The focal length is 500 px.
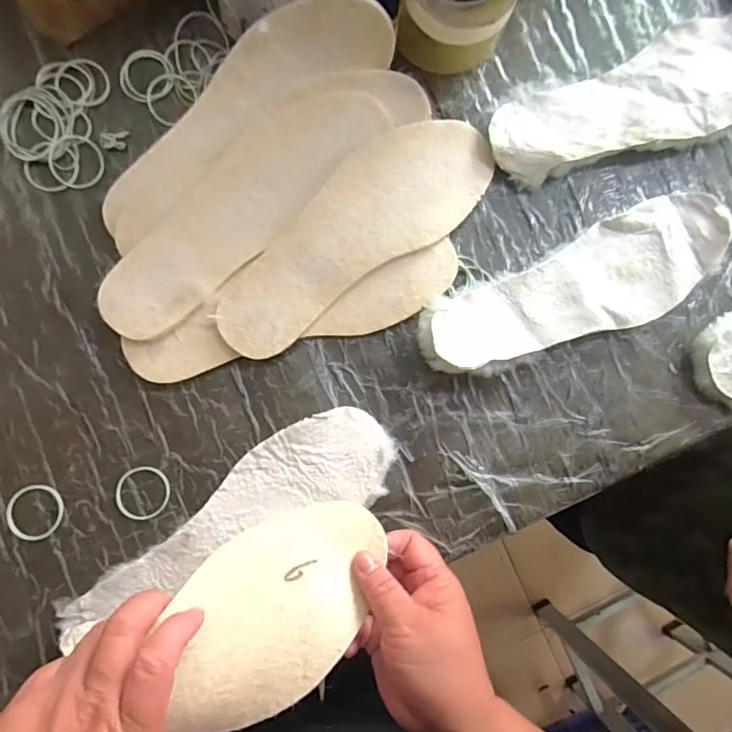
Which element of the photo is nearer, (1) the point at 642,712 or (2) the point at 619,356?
(2) the point at 619,356

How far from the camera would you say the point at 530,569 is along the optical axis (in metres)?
1.319

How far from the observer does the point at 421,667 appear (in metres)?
0.267

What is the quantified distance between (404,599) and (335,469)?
0.124 metres

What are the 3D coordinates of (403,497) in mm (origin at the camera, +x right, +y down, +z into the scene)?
(32, 110, 408)

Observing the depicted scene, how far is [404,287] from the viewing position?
0.418 m

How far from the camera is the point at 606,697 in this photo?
1.016 m

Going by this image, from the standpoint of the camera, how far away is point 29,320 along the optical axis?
16.12 inches

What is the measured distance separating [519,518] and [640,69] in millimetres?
398

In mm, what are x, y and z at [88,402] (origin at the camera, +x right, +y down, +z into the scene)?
(-223, 30, 406)

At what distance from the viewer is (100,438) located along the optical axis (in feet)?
1.321

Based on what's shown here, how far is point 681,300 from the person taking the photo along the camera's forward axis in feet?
1.366

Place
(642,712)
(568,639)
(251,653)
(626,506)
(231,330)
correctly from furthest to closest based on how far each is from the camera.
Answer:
(568,639) → (642,712) → (626,506) → (231,330) → (251,653)

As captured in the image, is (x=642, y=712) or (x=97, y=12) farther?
(x=642, y=712)

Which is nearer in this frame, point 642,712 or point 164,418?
point 164,418

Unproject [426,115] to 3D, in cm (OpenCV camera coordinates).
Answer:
(5.2, -21.0, 42.8)

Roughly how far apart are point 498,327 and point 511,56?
0.804 ft

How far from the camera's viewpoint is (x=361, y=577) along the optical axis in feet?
0.996

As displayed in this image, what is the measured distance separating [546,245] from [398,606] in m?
0.317

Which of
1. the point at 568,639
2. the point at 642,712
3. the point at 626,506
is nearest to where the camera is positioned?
the point at 626,506

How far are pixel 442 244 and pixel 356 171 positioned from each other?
0.091 meters

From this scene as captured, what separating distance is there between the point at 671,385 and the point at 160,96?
502 mm

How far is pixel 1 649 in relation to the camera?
0.377m
